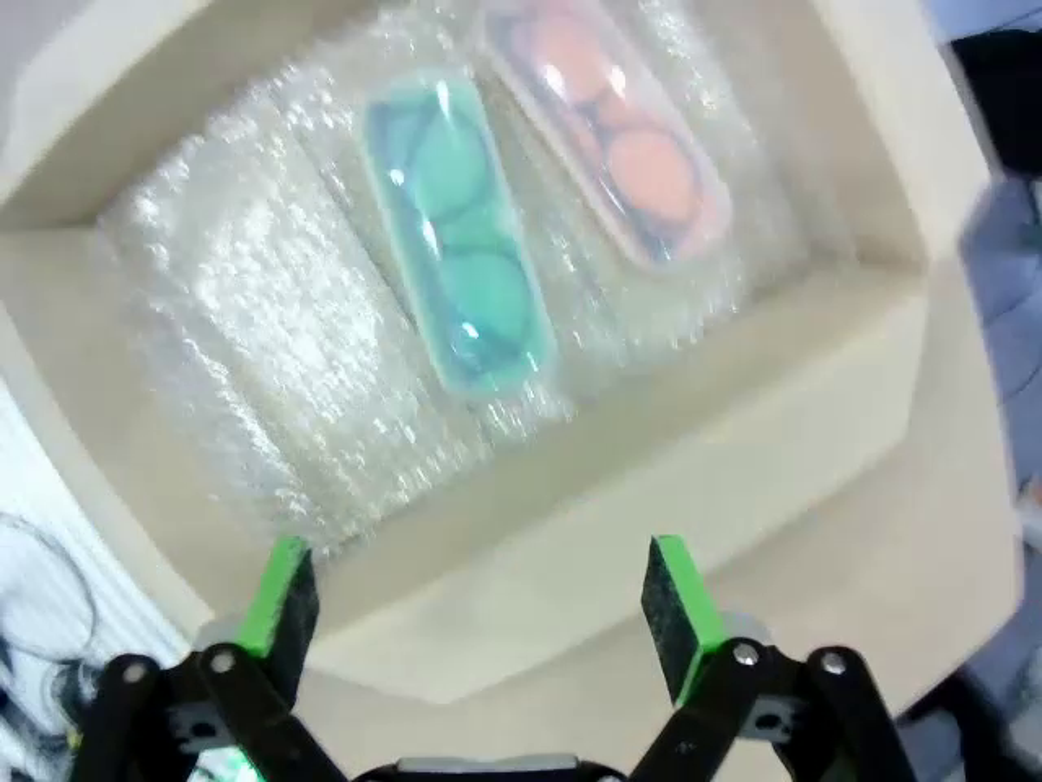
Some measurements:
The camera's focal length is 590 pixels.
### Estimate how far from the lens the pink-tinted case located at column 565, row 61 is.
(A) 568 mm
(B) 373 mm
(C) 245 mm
C

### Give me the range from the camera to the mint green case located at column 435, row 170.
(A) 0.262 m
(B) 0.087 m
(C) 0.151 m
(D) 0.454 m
A

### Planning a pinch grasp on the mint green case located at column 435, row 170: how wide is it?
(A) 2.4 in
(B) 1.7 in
A

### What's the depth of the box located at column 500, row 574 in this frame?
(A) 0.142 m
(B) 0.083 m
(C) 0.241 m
C

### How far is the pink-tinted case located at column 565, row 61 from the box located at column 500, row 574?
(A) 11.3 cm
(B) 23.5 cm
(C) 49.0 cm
B

